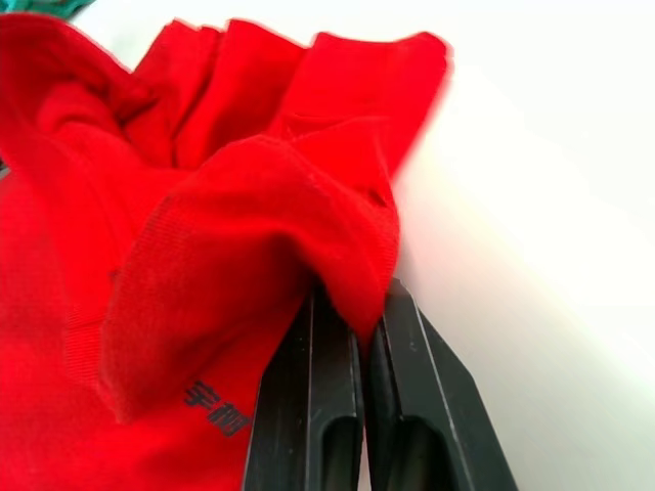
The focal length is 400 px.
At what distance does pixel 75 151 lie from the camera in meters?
0.159

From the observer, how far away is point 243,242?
2.92 inches

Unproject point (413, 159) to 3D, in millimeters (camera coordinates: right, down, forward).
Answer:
(26, -25, 121)

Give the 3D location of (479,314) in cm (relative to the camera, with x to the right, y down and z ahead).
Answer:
(3.7, 1.7, 9.7)

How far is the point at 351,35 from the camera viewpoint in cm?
16.3

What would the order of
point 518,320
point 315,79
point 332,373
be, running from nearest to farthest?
point 332,373
point 518,320
point 315,79

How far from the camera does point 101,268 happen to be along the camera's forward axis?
12.8 cm

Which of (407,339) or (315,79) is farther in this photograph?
(315,79)

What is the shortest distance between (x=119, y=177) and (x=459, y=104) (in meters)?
0.123

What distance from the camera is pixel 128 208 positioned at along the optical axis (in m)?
0.140

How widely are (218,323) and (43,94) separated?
0.163 meters

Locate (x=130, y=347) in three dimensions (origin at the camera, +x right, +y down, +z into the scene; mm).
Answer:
(-38, 20, 77)

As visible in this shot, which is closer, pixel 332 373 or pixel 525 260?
pixel 332 373

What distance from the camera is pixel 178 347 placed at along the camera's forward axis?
7.9 centimetres

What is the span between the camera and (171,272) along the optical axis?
7.4 centimetres

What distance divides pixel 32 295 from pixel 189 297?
0.316 ft

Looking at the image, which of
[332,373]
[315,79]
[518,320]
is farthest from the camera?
[315,79]

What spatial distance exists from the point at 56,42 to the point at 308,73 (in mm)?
119

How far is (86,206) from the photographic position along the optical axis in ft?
0.471

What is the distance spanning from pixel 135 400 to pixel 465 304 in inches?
3.11

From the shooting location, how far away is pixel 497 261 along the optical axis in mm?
100
